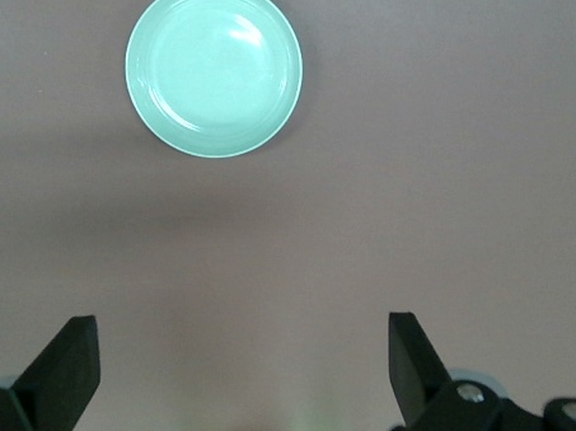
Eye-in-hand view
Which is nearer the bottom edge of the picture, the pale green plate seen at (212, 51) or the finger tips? The finger tips are nearer the bottom of the picture than the pale green plate seen at (212, 51).
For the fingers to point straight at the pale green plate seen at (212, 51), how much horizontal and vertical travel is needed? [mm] That's 58mm to the left and 117mm up.
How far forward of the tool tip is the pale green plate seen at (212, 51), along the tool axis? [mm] 418mm along the approach axis.
